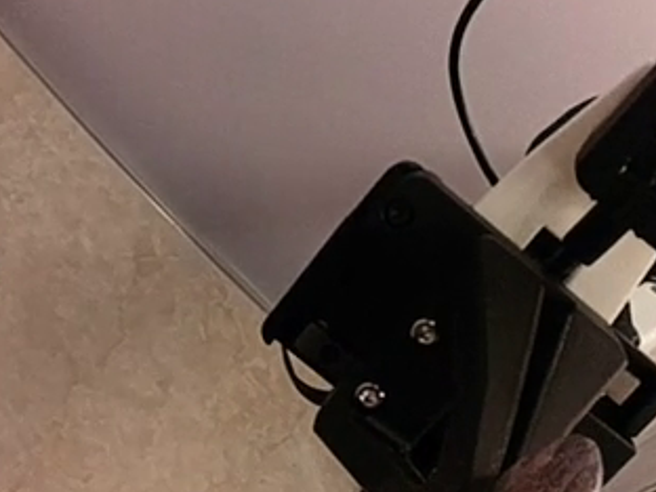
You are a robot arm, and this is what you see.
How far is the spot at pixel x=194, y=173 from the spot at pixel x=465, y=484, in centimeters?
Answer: 70.3 centimeters.
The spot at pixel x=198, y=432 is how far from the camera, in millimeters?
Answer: 599 millimeters.
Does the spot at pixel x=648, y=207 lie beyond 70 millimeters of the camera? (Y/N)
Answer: Y.
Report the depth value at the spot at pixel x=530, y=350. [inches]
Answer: 6.0 inches.
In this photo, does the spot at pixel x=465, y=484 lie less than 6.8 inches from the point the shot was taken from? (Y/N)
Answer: Y.
